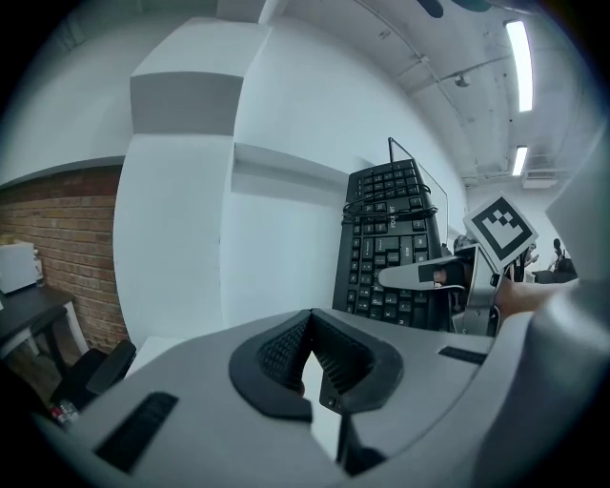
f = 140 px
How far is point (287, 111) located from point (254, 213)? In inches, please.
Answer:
19.7 inches.
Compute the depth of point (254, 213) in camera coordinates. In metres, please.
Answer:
0.654 metres.
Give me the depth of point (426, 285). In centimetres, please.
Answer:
12.5 centimetres.
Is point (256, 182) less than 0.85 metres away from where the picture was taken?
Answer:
Yes.
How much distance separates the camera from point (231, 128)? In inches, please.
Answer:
15.2 inches.
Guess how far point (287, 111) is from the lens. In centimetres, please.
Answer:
51.0 centimetres.
